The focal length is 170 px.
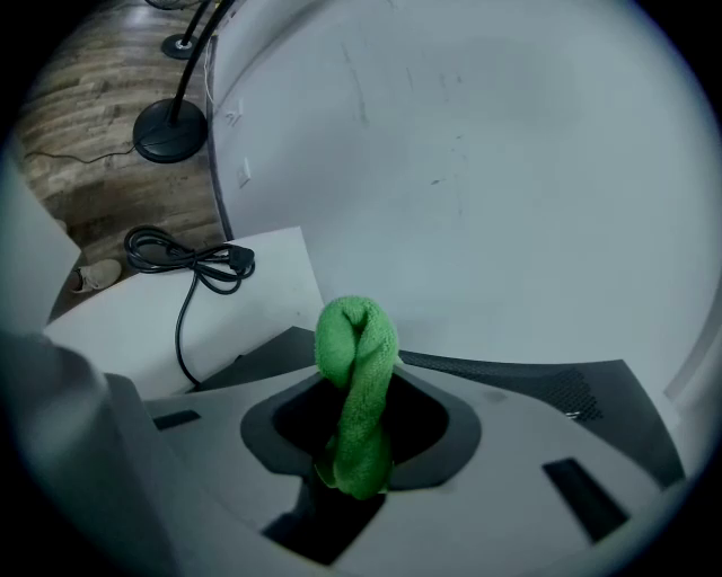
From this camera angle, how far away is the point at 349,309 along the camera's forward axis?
0.093 metres

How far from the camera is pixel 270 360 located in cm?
20.2

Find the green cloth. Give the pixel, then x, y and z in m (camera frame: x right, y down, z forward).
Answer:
[358, 339], at (-0.003, 0.032, 0.094)

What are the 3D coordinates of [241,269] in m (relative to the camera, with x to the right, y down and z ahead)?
(-0.182, -0.020, 0.227)

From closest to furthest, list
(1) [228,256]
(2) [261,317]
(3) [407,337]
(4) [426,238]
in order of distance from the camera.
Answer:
(1) [228,256], (2) [261,317], (4) [426,238], (3) [407,337]

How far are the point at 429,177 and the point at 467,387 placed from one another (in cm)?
33.6

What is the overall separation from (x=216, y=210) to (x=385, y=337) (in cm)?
109.8

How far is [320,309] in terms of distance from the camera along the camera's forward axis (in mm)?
393

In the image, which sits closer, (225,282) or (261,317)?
(225,282)

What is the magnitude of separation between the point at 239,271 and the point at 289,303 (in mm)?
117

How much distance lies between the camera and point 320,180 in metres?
0.387

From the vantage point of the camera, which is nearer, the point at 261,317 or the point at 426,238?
the point at 261,317

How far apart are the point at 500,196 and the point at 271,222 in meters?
0.636

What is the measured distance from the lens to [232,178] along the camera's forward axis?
0.566 meters

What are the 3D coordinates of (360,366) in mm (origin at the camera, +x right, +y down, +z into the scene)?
(-1, 45, 86)

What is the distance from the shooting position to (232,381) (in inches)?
6.41

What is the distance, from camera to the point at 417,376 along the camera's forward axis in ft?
0.271

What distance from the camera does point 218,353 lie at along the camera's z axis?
0.659 ft
